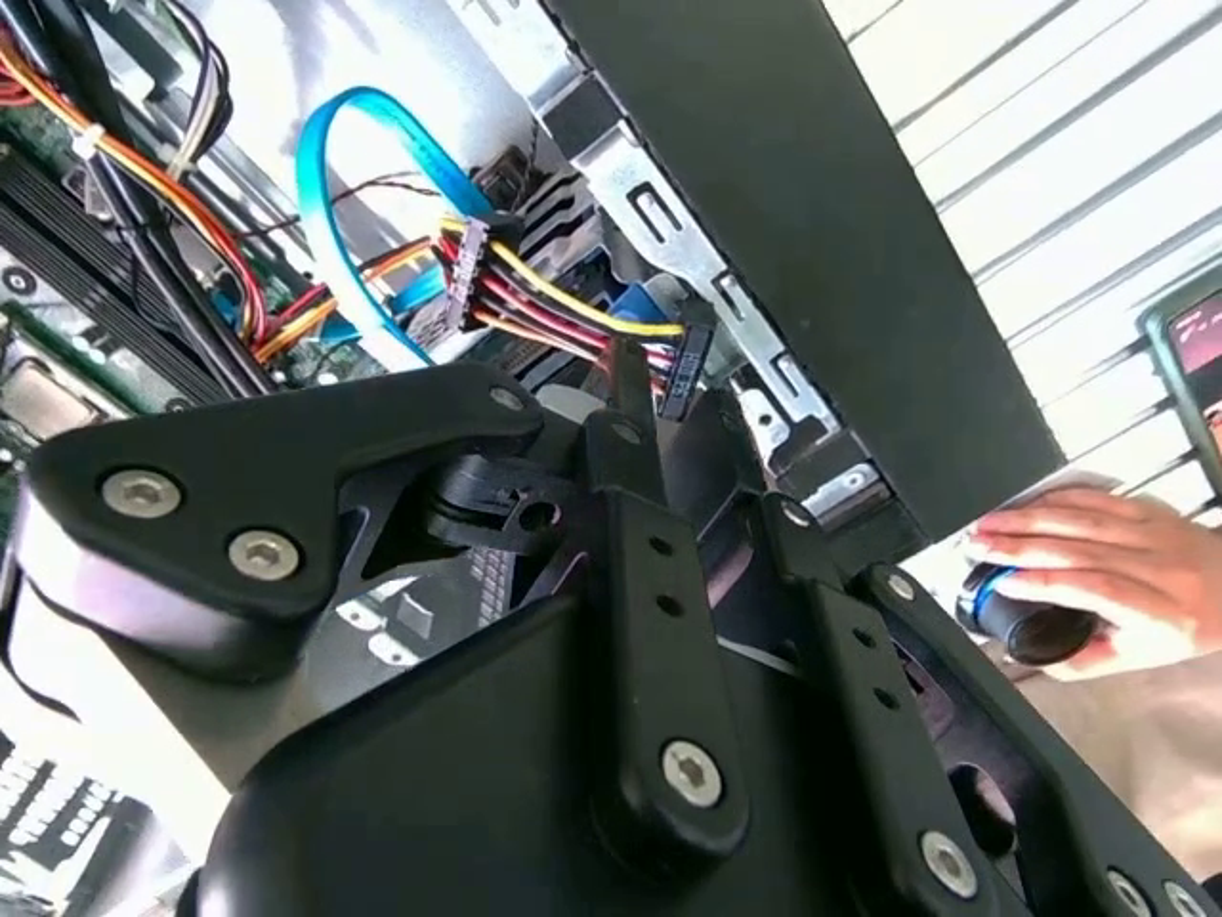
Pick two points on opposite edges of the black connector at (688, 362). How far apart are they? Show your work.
Actual size ≈ 2.5 cm
Edges: (677, 419), (701, 300)
Size in pixels = √((701 − 677)² + (419 − 300)²) = 121 px
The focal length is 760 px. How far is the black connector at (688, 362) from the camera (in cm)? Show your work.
Distance from the camera = focal length × actual size / size in pixels = 760 × 2.5 / 121 = 15.7 cm
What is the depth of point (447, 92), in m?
0.282
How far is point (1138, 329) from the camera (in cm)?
34.6
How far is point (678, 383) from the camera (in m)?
0.153
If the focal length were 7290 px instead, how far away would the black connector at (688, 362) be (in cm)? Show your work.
Distance from the camera = focal length × actual size / size in pixels = 7290 × 2.5 / 121 = 150.6 cm
